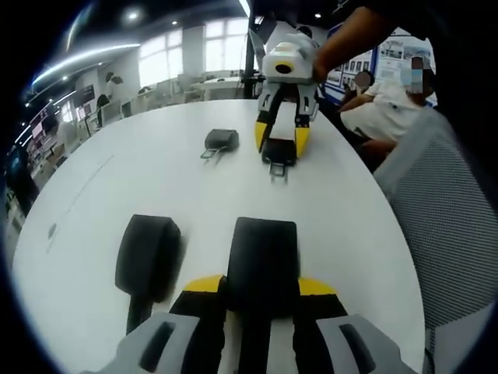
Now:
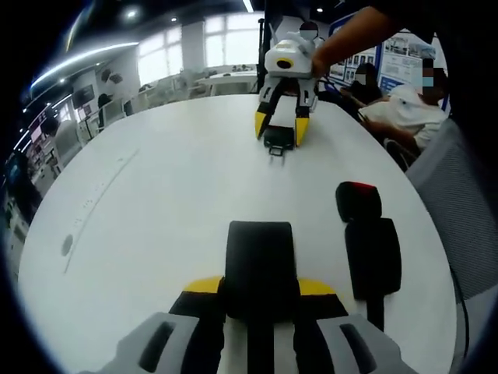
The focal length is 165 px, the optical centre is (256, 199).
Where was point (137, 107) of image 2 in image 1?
[136, 108]
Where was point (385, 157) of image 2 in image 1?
[349, 157]
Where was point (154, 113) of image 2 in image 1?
[139, 118]
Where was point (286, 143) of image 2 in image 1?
moved
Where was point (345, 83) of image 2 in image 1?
[341, 90]
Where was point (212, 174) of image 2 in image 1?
[154, 175]
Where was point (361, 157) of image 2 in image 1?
[313, 156]
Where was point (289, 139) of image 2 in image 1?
moved
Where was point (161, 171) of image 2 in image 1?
[122, 172]
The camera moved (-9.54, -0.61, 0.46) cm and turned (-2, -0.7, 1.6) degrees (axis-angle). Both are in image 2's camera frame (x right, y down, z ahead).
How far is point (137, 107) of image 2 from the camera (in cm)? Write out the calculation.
Match in image 1: (136, 108)
Lens distortion: too large to triangulate
Estimated depth ≈ 247.8 cm
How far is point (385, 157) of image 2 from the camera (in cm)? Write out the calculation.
Match in image 1: (349, 157)
Lens distortion: too large to triangulate
Estimated depth ≈ 26.2 cm
